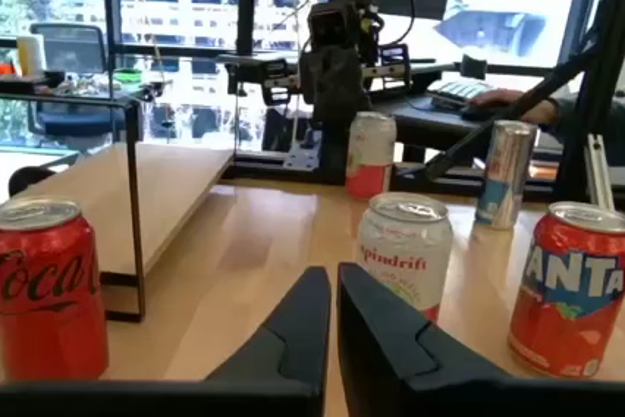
Is the pink-and-white can seen at 407,234 further left than the gripper is?
no

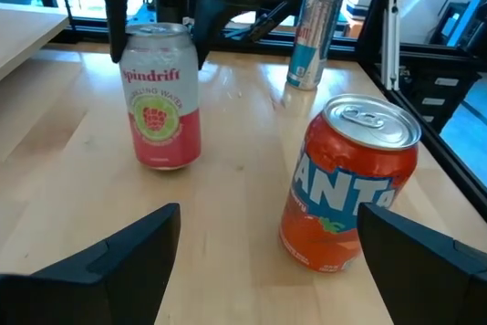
Is the silver-topped can seen at 320,9 further left than the gripper is?
no

